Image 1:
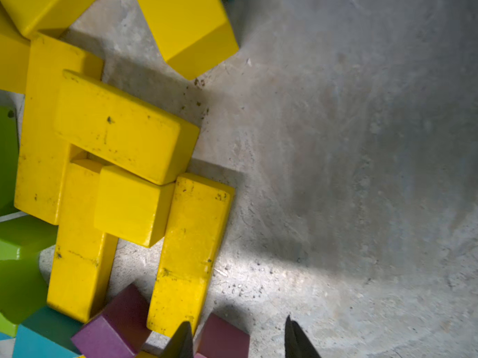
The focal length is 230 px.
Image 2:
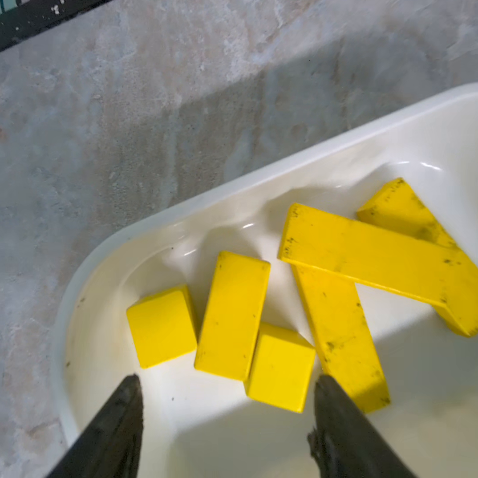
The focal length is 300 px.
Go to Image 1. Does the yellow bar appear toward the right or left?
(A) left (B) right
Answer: A
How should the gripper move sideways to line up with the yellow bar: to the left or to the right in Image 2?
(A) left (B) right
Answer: B
